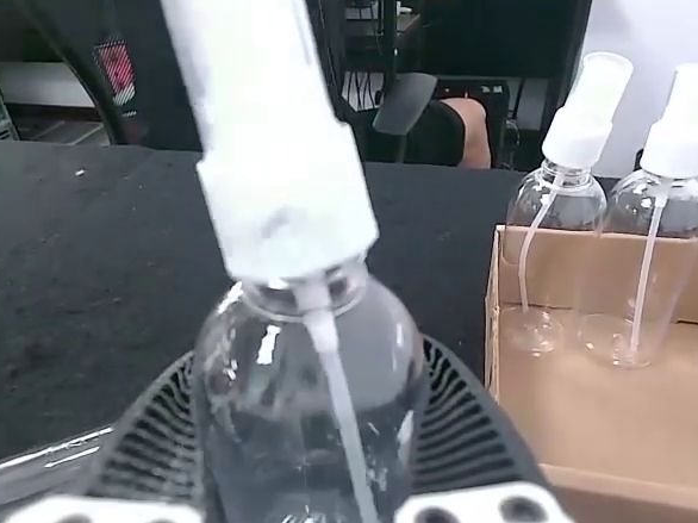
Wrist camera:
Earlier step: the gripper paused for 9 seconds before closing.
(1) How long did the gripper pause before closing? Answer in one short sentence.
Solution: The gripper paused for 9 seconds.
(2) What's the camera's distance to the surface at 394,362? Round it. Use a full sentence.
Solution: The surface at 394,362 appears at a camera distance of 10 centimetres.
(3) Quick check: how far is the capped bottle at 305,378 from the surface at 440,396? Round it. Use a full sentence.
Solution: The vector from the capped bottle at 305,378 to the surface at 440,396 has a length of 3 centimetres.
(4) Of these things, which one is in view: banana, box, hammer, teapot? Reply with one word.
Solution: Box
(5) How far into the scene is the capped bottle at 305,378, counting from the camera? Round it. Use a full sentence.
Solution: The z-distance from the camera to the capped bottle at 305,378 is 9 centimetres.
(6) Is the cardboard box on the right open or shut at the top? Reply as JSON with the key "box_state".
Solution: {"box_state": "open"}
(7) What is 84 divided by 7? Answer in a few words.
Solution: It is twelve.
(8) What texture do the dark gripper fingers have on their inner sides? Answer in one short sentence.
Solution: They have rows of raised ridges.
